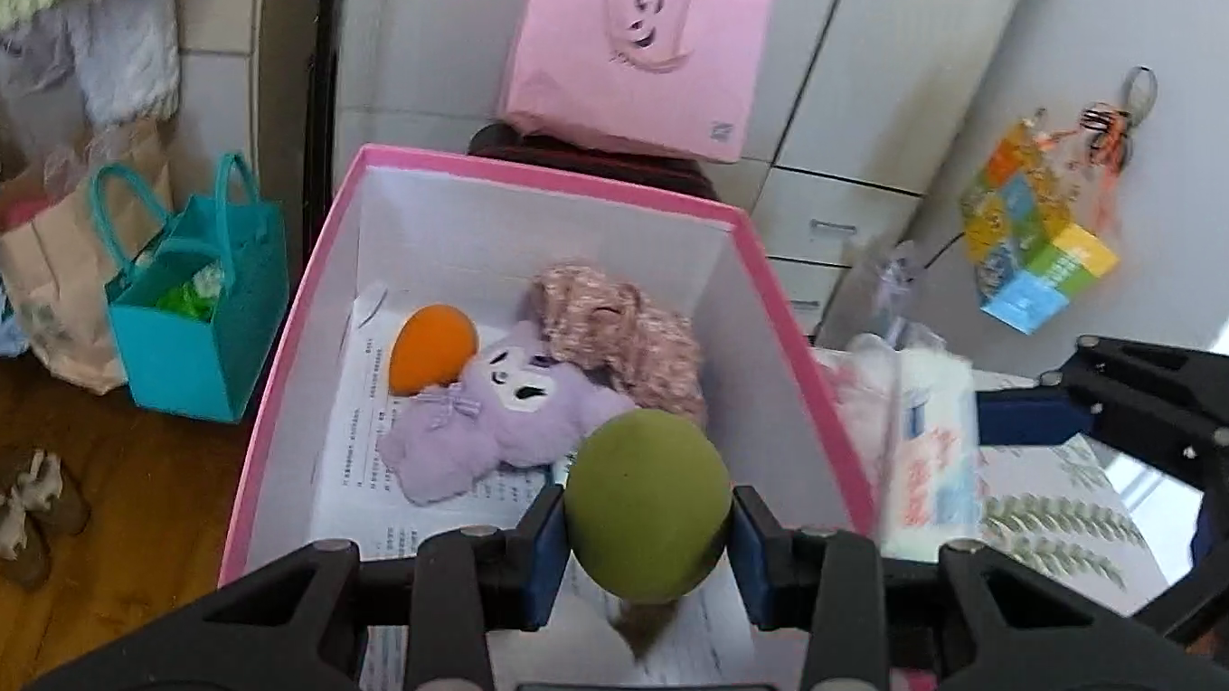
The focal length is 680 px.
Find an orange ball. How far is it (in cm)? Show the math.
Pixel: (436, 343)
Edge pixels: (398, 395), (460, 311)
Apparent size = √((460 - 398)² + (395 - 311)²) = 104 px
True size ≈ 5.4 cm
Distance = focal length · true size / apparent size = 680 · 5.4 / 104 = 35.3 cm
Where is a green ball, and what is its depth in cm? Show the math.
Pixel: (647, 494)
Edge pixels: (630, 600), (663, 412)
Apparent size = √((663 - 630)² + (600 - 412)²) = 191 px
True size ≈ 4.0 cm
Distance = focal length · true size / apparent size = 680 · 4.0 / 191 = 14.2 cm
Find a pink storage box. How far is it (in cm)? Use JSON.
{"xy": [420, 228], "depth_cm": 33.9}
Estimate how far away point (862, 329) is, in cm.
127.9
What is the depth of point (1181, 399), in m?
0.161
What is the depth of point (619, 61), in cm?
80.6
